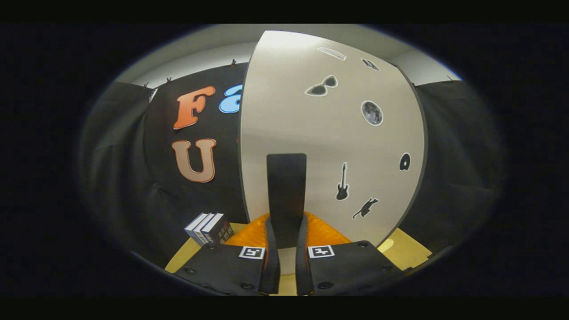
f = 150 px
- Compute the depth of point [334, 239] in camera coordinates. In mm, please. Tell me briefly.
- The distance between the lens and point [334, 239] is 88 mm.
- Point [334, 239] from point [241, 271], distance in mm? Use a full sentence.
- The segment joining point [334, 239] and point [241, 271] has a length of 67 mm.
- Less than 43 mm between the lens and point [222, 250]? Return a boolean.
- False
- Is point [241, 271] set back farther from the camera than point [282, 223]? Return a boolean.
- False
- What's the length of the vector from point [282, 223] to point [284, 202] in mm? Use a full sentence.
- The segment joining point [282, 223] and point [284, 202] has a length of 24 mm.
- Give me the range from the camera to point [283, 217]. In mm, please. Tell me briefly.
- The z-distance from the camera to point [283, 217] is 123 mm.
- Between point [283, 217] and point [298, 212], how far is it in mm? Tell me briefly.
- The straight-line distance between point [298, 212] and point [283, 217] is 14 mm.
